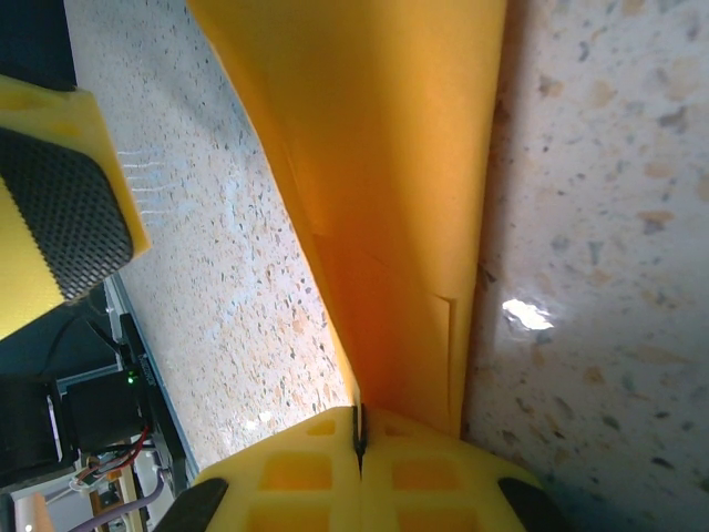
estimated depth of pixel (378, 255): 7.8 cm
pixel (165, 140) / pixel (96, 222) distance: 16.8 cm
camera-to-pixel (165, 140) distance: 20.9 cm
